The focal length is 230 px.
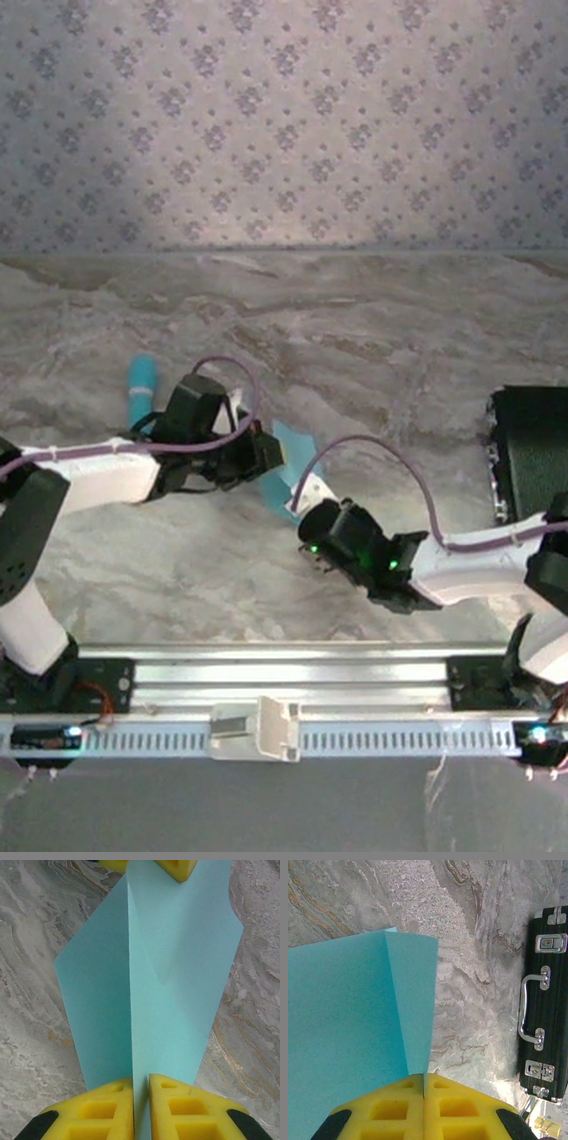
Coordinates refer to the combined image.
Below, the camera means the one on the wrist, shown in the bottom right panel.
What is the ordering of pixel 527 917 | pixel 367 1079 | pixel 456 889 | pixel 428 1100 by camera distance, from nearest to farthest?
pixel 428 1100 → pixel 367 1079 → pixel 456 889 → pixel 527 917

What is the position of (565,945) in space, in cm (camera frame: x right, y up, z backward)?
(18.9, 7.5, -31.9)

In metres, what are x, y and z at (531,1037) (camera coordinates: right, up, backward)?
(0.161, -0.058, -0.358)

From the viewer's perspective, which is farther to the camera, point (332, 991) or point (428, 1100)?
point (332, 991)

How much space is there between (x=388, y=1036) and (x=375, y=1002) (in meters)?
0.02

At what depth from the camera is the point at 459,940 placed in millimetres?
207

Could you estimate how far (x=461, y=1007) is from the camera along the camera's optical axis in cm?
22.2

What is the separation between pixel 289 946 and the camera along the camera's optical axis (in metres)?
0.10

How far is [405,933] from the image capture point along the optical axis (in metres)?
0.15

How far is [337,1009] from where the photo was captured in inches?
4.47

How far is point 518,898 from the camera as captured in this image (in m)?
0.31

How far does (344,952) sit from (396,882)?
0.201ft

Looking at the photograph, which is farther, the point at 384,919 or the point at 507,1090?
the point at 507,1090

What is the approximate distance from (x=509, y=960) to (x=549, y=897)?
22.8cm

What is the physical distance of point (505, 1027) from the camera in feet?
1.08

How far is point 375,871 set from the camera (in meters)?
0.13

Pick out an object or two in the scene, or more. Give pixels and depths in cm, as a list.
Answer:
- black case [550, 994]: 34.0 cm

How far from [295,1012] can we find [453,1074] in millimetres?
166
